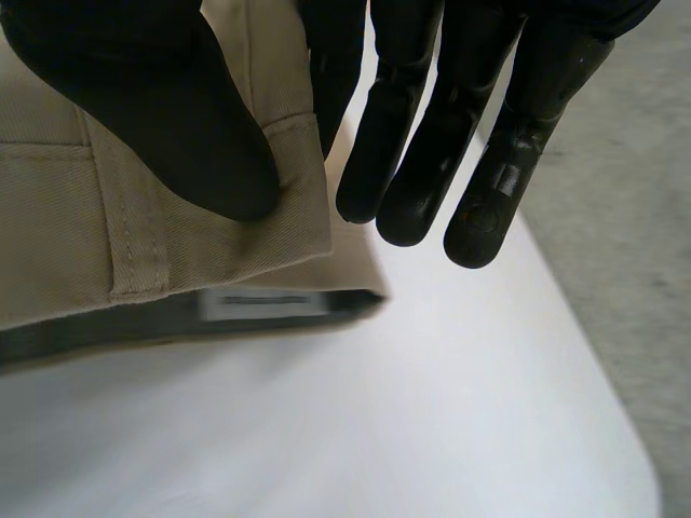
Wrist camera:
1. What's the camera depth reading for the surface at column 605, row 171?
Approx. 0.52 m.
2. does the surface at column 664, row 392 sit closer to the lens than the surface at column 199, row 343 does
No.
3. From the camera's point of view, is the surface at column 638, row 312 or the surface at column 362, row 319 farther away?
The surface at column 638, row 312.
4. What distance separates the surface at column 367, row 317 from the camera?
Approx. 0.27 m.
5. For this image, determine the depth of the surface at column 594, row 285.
Approx. 0.55 m.
